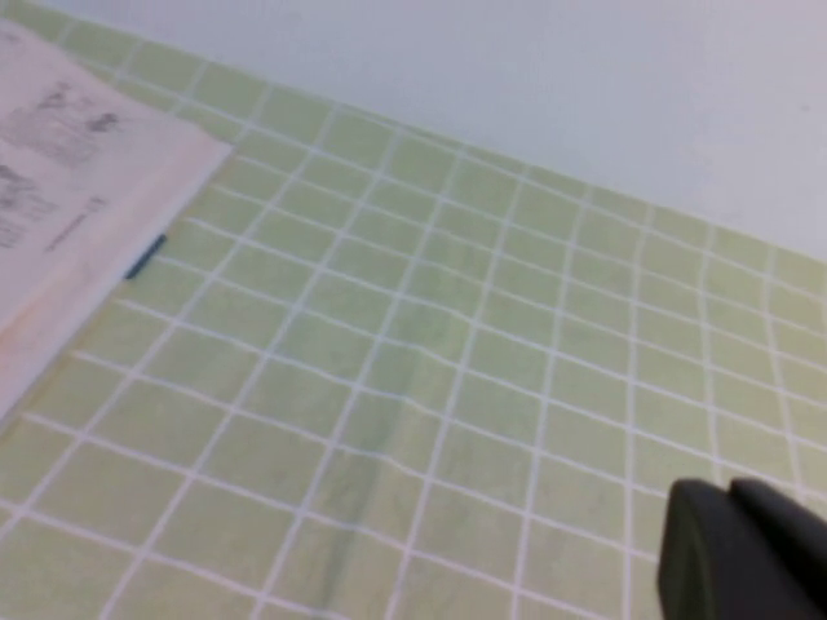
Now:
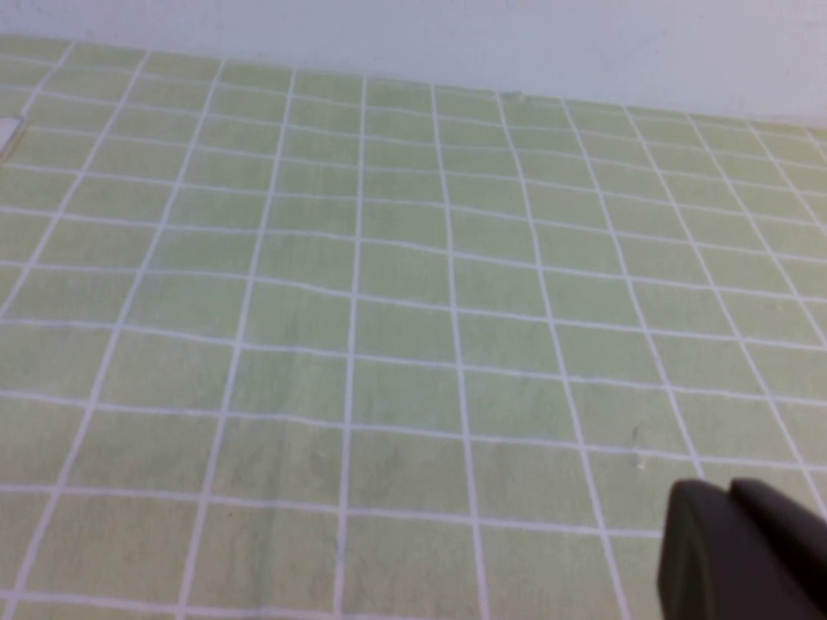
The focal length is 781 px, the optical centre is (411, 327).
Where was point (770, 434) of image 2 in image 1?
hidden
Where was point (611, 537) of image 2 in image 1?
out of view
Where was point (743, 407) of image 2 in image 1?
hidden
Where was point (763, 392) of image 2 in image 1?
hidden
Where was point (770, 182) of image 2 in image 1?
out of view
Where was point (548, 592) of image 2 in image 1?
out of view
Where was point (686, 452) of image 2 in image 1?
hidden
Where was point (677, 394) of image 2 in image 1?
hidden
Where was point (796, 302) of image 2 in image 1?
out of view
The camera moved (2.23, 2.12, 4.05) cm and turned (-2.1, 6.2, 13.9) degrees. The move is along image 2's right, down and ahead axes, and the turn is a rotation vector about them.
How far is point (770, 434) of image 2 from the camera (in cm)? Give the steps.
Match in image 1: hidden, so can't triangulate
Depth by eye ≈ 36.7 cm
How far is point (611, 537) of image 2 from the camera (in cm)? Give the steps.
Match in image 1: out of view, so can't triangulate
Depth by eye ≈ 30.8 cm
